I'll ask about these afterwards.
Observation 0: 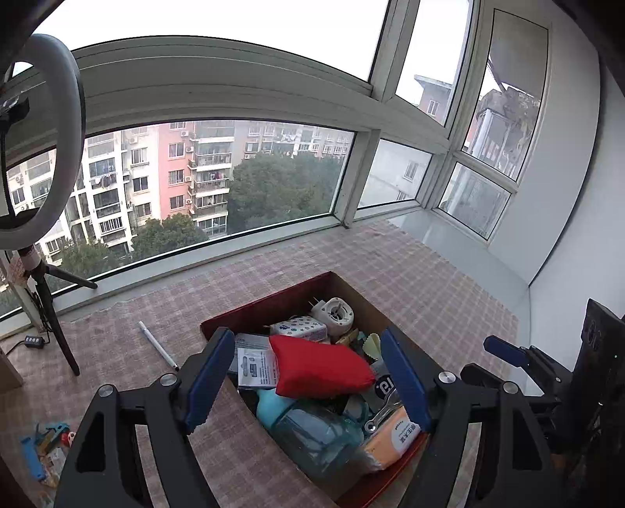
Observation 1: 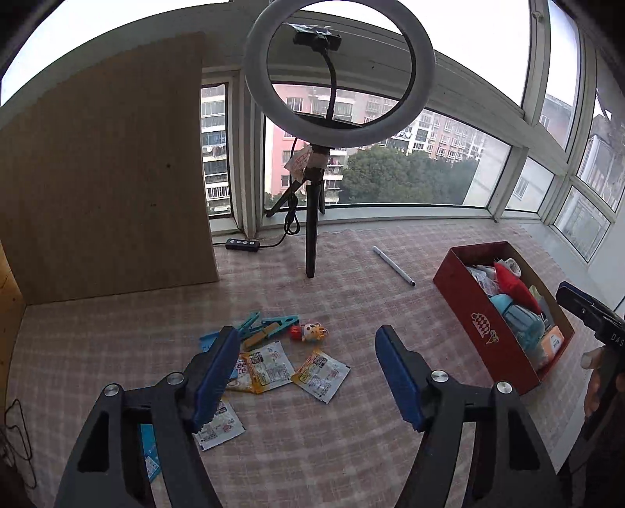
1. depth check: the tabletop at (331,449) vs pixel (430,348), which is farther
pixel (430,348)
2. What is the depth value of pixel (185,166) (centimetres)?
28.5
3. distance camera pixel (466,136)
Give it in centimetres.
50.7
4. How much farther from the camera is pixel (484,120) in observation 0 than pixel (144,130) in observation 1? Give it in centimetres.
59.9
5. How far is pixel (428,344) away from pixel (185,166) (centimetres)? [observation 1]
45.8
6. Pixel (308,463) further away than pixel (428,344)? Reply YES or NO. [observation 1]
NO
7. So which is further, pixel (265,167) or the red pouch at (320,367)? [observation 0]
pixel (265,167)
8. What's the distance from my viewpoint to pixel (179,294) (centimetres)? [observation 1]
36.6
